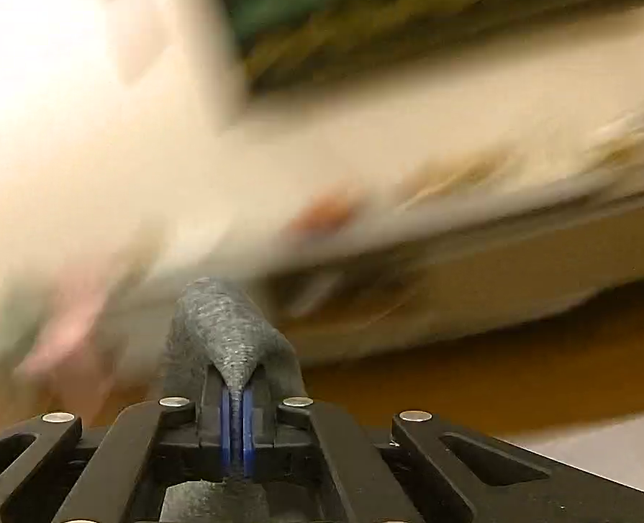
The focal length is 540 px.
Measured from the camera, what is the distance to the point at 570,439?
420 mm

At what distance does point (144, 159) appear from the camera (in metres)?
1.81

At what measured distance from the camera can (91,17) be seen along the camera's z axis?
5.411 ft

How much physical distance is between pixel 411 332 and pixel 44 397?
152.9cm

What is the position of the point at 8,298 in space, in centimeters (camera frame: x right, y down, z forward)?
(-146.3, 17.3, 221.2)

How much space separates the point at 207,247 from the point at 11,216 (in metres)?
1.00

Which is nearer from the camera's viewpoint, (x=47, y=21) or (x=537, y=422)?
(x=537, y=422)

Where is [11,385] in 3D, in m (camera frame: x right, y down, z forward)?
(-1.375, 0.561, 2.061)

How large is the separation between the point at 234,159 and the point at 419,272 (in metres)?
0.77

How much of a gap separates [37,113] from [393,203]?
140.7 centimetres

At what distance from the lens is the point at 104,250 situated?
199.4 cm

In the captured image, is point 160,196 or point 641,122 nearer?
point 641,122

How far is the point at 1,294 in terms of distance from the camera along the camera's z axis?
87.18 inches

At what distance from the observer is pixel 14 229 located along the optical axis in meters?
2.06

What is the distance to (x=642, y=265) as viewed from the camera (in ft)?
3.78

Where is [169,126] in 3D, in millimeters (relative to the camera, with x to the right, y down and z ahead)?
(-511, -463, 1738)

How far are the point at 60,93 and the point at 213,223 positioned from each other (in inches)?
31.16

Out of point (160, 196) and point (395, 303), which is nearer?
point (395, 303)

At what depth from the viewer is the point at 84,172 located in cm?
188.3

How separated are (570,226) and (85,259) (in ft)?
5.80

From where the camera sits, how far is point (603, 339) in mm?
1295
